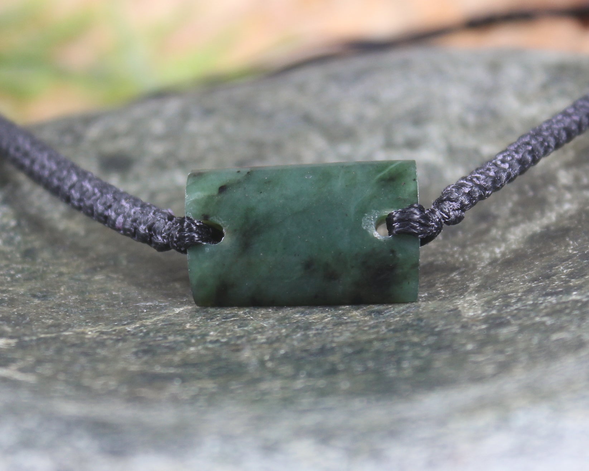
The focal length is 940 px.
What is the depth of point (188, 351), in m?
0.08
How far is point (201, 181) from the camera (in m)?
0.09
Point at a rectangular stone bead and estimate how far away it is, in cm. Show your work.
Position in the image: (303, 235)
Opposite edges: (189, 249), (414, 237)
Apparent size = sqrt((414 - 189)**2 + (249 - 237)**2) = 225 px
Actual size ~ 2.1 cm
Depth = focal length * actual size / apparent size = 940 * 2.1 / 225 = 8.8 cm
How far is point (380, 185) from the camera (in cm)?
8.8
